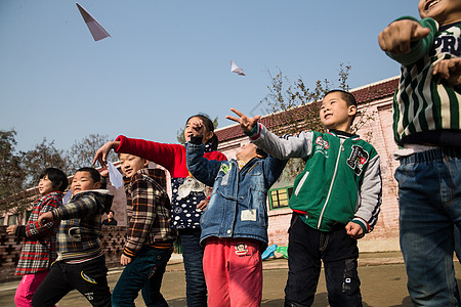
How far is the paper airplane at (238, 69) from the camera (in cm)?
505.9
